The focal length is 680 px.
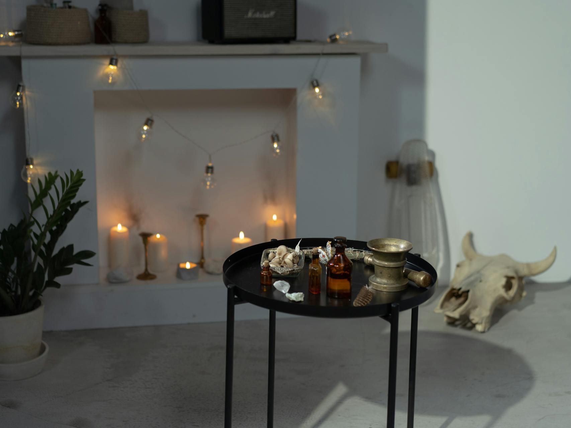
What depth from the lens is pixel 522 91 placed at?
3.48m

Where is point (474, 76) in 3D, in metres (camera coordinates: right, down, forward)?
(0.95, -0.70, 3.42)

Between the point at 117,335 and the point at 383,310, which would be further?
the point at 117,335

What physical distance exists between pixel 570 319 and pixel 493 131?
101cm

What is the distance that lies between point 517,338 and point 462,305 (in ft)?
0.90

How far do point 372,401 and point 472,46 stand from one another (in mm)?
1873

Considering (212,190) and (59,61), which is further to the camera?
(212,190)

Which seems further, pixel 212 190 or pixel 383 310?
pixel 212 190

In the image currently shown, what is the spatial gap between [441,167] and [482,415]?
4.85ft

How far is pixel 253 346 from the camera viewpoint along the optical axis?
9.52ft

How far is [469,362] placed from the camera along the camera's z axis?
2.78 meters

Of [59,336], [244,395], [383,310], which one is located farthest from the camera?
[59,336]

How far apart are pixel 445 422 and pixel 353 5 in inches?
76.7

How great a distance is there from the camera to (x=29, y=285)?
2.62m

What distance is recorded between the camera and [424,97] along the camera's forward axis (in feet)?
11.2

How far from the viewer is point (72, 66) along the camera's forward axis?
2858mm

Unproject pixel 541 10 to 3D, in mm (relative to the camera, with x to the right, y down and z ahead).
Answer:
(1279, -1020, 3396)

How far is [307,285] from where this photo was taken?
6.37 feet

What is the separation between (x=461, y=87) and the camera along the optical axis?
343 cm

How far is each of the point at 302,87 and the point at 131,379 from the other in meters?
1.44

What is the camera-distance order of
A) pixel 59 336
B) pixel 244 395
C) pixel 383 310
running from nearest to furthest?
pixel 383 310 → pixel 244 395 → pixel 59 336

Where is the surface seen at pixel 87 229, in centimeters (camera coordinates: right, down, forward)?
(-87, 7, 301)

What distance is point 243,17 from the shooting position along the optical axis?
288 cm
